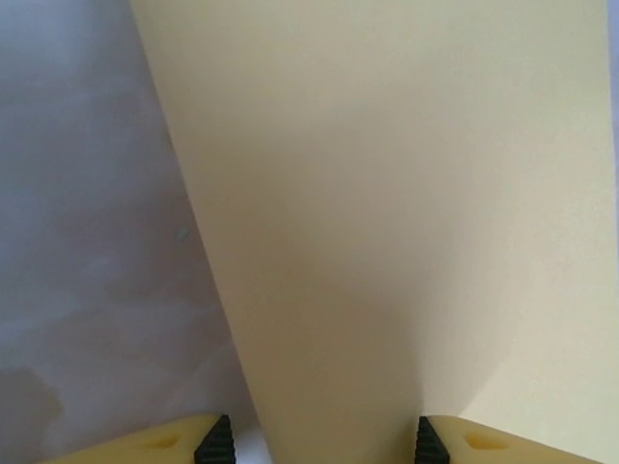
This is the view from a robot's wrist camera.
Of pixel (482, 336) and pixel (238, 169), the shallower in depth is pixel (238, 169).
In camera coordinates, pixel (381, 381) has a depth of 10.2 centimeters.
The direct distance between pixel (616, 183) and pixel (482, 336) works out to 4.7 centimeters.
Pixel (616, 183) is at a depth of 11.8 centimeters.
